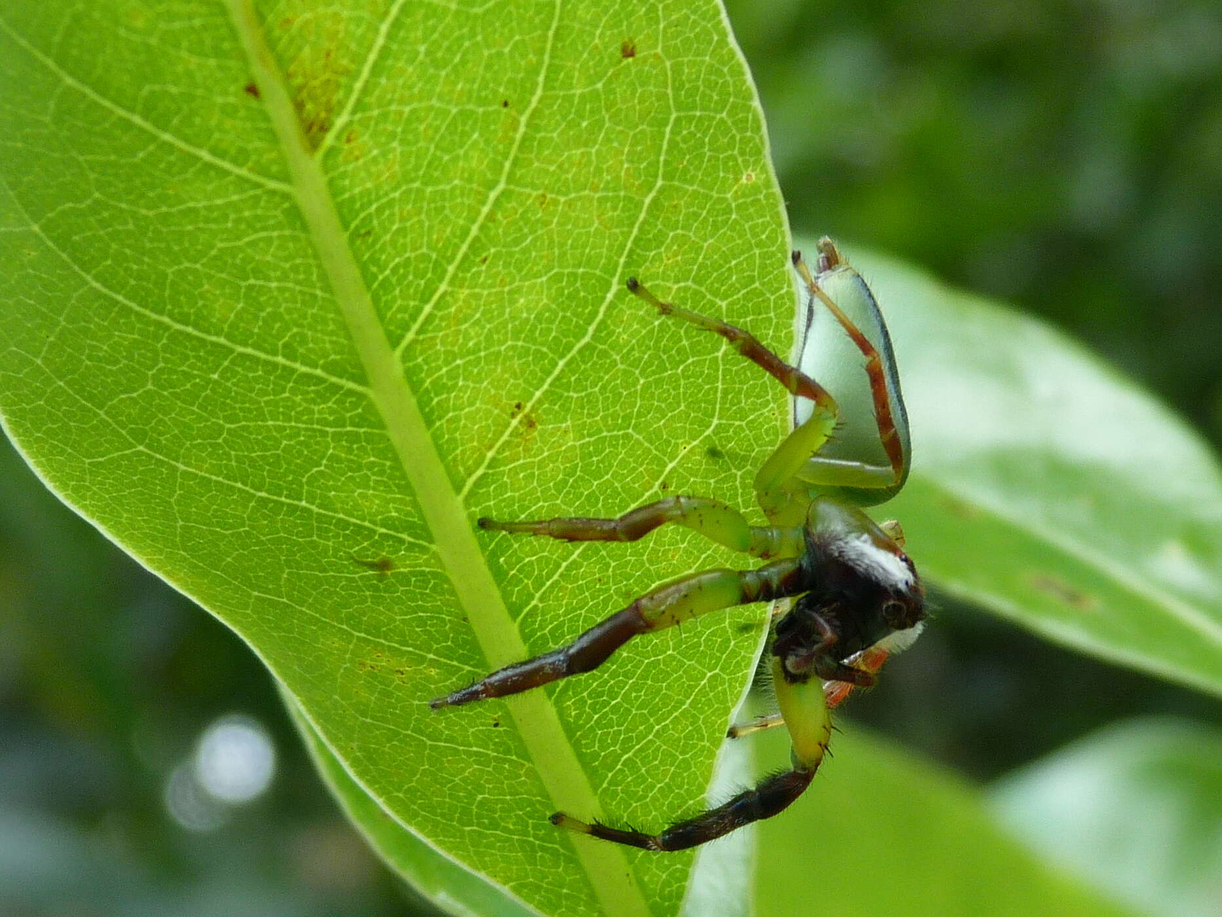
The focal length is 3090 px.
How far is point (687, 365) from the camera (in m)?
0.10
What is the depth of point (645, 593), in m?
0.10
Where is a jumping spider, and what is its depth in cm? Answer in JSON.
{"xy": [790, 548], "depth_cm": 12.7}
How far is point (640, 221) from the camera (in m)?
0.10
